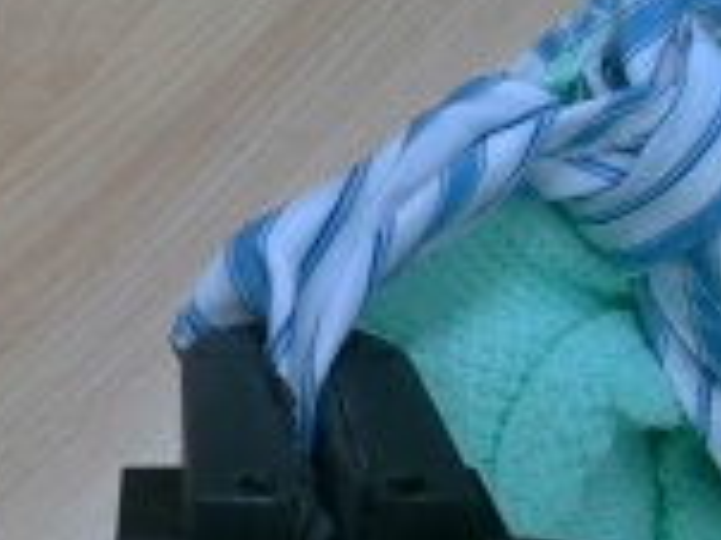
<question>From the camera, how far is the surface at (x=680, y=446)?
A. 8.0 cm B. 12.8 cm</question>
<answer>B</answer>
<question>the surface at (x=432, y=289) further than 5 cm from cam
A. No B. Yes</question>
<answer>B</answer>
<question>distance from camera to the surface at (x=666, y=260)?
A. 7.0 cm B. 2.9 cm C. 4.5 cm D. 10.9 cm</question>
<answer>D</answer>
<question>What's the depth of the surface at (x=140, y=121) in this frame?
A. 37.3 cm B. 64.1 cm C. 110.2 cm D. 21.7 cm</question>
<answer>D</answer>
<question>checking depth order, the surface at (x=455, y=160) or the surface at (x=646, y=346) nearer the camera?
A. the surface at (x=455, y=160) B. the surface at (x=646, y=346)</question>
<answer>A</answer>
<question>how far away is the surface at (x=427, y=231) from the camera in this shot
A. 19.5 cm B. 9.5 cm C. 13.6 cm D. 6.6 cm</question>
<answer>B</answer>
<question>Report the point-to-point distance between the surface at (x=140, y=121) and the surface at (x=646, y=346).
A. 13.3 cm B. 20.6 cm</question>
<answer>A</answer>
